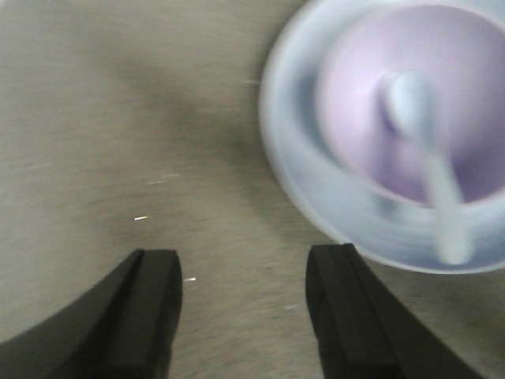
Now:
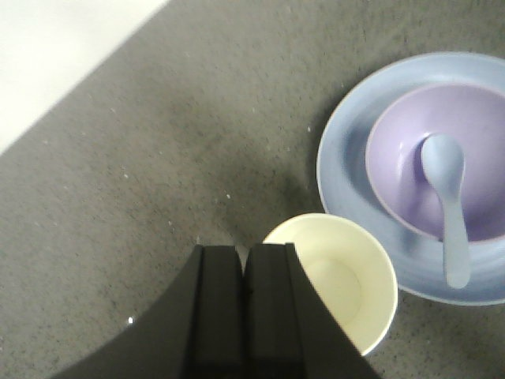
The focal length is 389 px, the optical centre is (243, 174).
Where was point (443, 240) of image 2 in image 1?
[428, 206]
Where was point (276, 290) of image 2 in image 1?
on the gripper
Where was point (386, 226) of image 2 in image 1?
[359, 189]
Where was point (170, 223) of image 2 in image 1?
[111, 216]
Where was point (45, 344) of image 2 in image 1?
out of view
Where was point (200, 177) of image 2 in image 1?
[137, 156]
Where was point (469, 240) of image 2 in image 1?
[460, 199]
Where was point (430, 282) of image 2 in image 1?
[415, 250]
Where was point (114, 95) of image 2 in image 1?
[18, 65]
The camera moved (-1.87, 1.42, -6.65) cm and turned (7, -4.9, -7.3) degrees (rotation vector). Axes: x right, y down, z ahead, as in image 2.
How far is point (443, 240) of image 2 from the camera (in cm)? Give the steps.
In image 1: (428, 206)
Lens distortion: small
Without the rotation = (428, 206) rotated by (-7, 4.9, 7.3) degrees = (466, 284)
Parallax in y = 284 - 240 = 44 px
Pixels from centre = 284 - 174 = 110 px
Depth = (focal length * move down - pixels from centre * move ahead) / parallax = (389 * 1.42 - 110 * (-6.65)) / 44 = (552.38 - (-731.5)) / 44 = 1283.88 / 44 = 29.2 cm
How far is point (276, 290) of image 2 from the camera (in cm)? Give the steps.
In image 1: it moves with the camera, so can't triangulate
Estimated depth ≈ 8.9 cm
